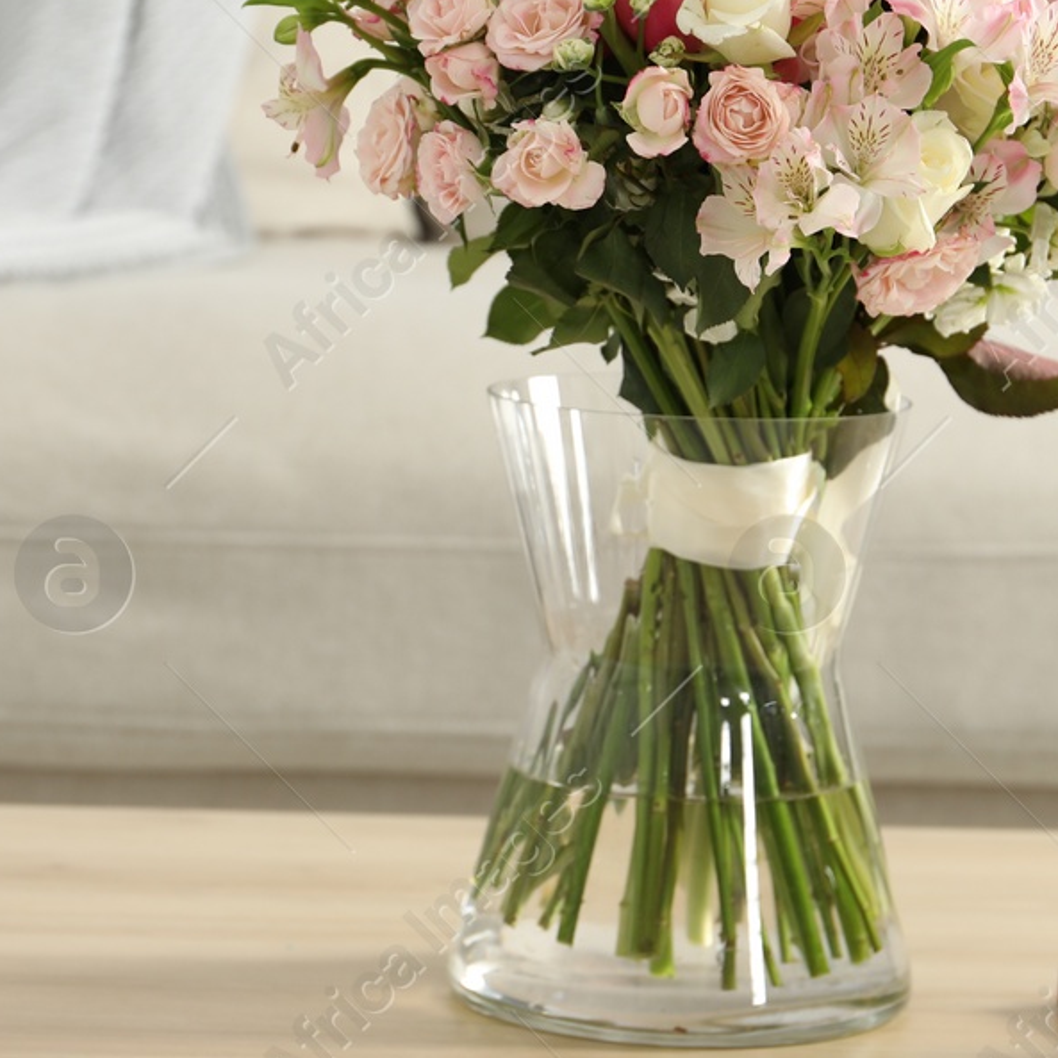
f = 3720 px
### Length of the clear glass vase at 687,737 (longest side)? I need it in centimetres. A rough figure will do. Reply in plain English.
Along its longest axis, the clear glass vase at 687,737 measures 20 centimeters.

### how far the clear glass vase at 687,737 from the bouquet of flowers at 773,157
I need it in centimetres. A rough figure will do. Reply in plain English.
The bouquet of flowers at 773,157 lies at a distance from the clear glass vase at 687,737 of about 20 centimeters.

